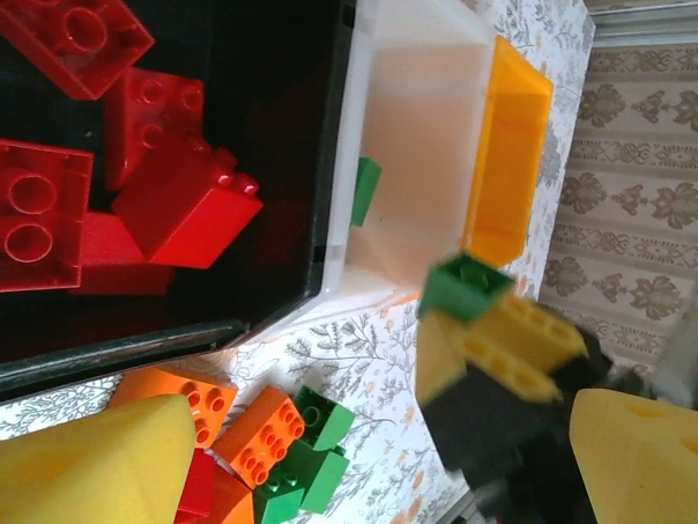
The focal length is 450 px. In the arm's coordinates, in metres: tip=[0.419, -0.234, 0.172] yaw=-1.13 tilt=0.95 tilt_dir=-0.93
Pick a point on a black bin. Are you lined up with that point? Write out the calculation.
Black bin: at (262, 32)
Where the gripper would land if it went straight down: (98, 281)
Gap right in the picture ~ 0.068 m
Gap up in the picture ~ 0.092 m
Picture right, in the arm's axes = (cos(yaw), sin(yaw)) = (cos(-1.13), sin(-1.13)) = (0.427, -0.904)
Picture up, in the arm's axes = (-sin(yaw), cos(yaw)) = (0.904, 0.427)
Move = gap right * picture right + gap up * picture up = 0.068 * (0.427, -0.904) + 0.092 * (0.904, 0.427) = (0.112, -0.022) m
New position = tip + move = (0.419, -0.234) + (0.112, -0.022) = (0.531, -0.256) m
Length of the move = sqrt(0.112**2 + (-0.022)**2) = 0.114 m
Lined up (within 0.02 m)? 0.114 >= 0.02, so no
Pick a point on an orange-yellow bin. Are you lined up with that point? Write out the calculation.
Orange-yellow bin: at (520, 93)
Where the gripper would land if it went straight down: (98, 281)
Gap right in the picture ~ 0.300 m
Gap up in the picture ~ 0.073 m
Picture right, in the arm's axes = (cos(yaw), sin(yaw)) = (cos(-1.13), sin(-1.13)) = (0.427, -0.904)
Picture up, in the arm's axes = (-sin(yaw), cos(yaw)) = (0.904, 0.427)
Move = gap right * picture right + gap up * picture up = 0.300 * (0.427, -0.904) + 0.073 * (0.904, 0.427) = (0.194, -0.240) m
New position = tip + move = (0.419, -0.234) + (0.194, -0.240) = (0.613, -0.474) m
Length of the move = sqrt(0.194**2 + (-0.240)**2) = 0.309 m
Lined up (within 0.02 m)? 0.309 >= 0.02, so no
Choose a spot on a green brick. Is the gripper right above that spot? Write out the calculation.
Green brick: at (460, 287)
Where the gripper would land if it went straight down: (98, 281)
Gap right in the picture ~ 0.104 m
Gap up in the picture ~ -0.014 m
Picture right, in the arm's axes = (cos(yaw), sin(yaw)) = (cos(-1.13), sin(-1.13)) = (0.427, -0.904)
Picture up, in the arm's axes = (-sin(yaw), cos(yaw)) = (0.904, 0.427)
Move = gap right * picture right + gap up * picture up = 0.104 * (0.427, -0.904) + (-0.014) * (0.904, 0.427) = (0.032, -0.100) m
New position = tip + move = (0.419, -0.234) + (0.032, -0.100) = (0.451, -0.334) m
Length of the move = sqrt(0.032**2 + (-0.100)**2) = 0.105 m
Lined up (within 0.02 m)? 0.105 >= 0.02, so no
